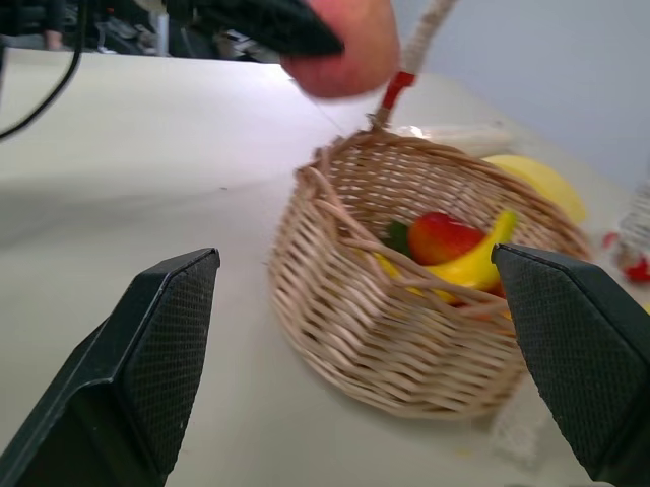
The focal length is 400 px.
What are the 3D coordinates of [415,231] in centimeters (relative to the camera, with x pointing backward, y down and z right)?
(-32.2, -0.9, 7.7)

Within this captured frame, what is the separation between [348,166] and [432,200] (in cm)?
8.5

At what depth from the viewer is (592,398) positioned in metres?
0.066

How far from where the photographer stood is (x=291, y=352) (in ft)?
0.831

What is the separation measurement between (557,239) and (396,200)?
0.404 ft

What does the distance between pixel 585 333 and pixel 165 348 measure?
7.2cm

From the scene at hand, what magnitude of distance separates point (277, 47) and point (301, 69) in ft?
0.064

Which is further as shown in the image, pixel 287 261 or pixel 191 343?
pixel 287 261

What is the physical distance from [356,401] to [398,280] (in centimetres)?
9.5

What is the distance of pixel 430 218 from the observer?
32.4 cm

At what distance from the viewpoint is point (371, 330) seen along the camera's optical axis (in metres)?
0.198

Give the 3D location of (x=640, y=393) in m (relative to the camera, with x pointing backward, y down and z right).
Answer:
(-0.057, 0.022, 0.046)

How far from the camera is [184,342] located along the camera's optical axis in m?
0.076

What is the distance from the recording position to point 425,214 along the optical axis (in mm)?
333

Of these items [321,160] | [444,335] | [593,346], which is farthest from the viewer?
[321,160]

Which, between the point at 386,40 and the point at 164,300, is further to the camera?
the point at 386,40

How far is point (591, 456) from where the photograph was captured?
67 mm

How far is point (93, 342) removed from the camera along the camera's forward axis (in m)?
0.062

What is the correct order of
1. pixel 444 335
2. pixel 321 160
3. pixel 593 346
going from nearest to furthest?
pixel 593 346 → pixel 444 335 → pixel 321 160

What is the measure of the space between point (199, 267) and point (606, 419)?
0.081m

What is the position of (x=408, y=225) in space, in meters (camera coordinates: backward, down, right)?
(-0.340, -0.015, 0.076)

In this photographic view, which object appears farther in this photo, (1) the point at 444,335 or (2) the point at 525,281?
(1) the point at 444,335

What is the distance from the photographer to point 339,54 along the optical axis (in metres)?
0.228
